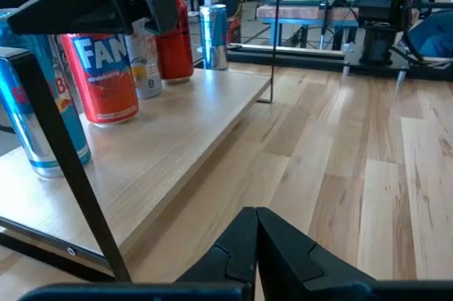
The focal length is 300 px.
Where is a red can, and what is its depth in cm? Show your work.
Pixel: (96, 51)
Endpoints: (75, 82), (130, 69)
Size in pixels = √((130 - 75)² + (82 - 69)²) = 57 px
Real size ≈ 6.0 cm
Distance from the camera = focal length · real size / size in pixels = 300 · 6.0 / 57 = 31.6 cm
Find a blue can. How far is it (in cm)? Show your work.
Pixel: (207, 19)
Endpoints: (201, 37), (227, 37)
Size in pixels = 227 - 201 = 26 px
Real size ≈ 5.2 cm
Distance from the camera = focal length · real size / size in pixels = 300 · 5.2 / 26 = 60.0 cm
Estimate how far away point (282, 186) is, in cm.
33.0
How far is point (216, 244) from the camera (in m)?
0.07
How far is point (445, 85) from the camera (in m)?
0.57
